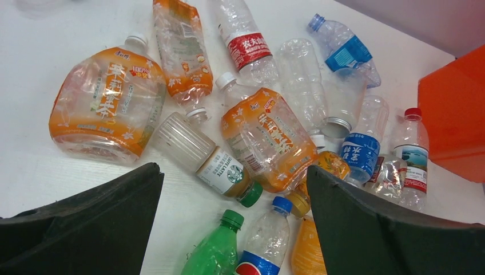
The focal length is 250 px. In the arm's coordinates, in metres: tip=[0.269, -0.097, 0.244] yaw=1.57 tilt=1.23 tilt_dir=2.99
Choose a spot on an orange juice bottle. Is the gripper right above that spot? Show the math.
Orange juice bottle: pixel (265, 134)
Where the gripper would land: (176, 199)
Gap right in the image ≈ 0.110 m
Gap up in the image ≈ 0.092 m
Image right, in the arm's axes = (cos(yaw), sin(yaw)) = (cos(1.57), sin(1.57)) = (0.001, 1.000)
Image up, in the arm's axes = (-sin(yaw), cos(yaw)) = (-1.000, 0.001)
Move = gap right × image right + gap up × image up = 0.110 × (0.001, 1.000) + 0.092 × (-1.000, 0.001) = (-0.092, 0.110) m
Target = tip + move = (0.269, -0.097) + (-0.092, 0.110) = (0.177, 0.013) m
Length of the move = √((-0.092)² + 0.110²) = 0.143 m
Lined up (within 0.02 m)? 0.143 ≥ 0.02, so no
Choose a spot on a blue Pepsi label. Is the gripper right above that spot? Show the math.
Blue Pepsi label: pixel (361, 146)
Where the gripper would land: (176, 199)
Gap right in the image ≈ 0.305 m
Gap up in the image ≈ 0.099 m
Image right, in the arm's axes = (cos(yaw), sin(yaw)) = (cos(1.57), sin(1.57)) = (0.001, 1.000)
Image up, in the arm's axes = (-sin(yaw), cos(yaw)) = (-1.000, 0.001)
Move = gap right × image right + gap up × image up = 0.305 × (0.001, 1.000) + 0.099 × (-1.000, 0.001) = (-0.099, 0.305) m
Target = tip + move = (0.269, -0.097) + (-0.099, 0.305) = (0.170, 0.208) m
Length of the move = √((-0.099)² + 0.305²) = 0.321 m
Lined up (within 0.02 m)? 0.321 ≥ 0.02, so no
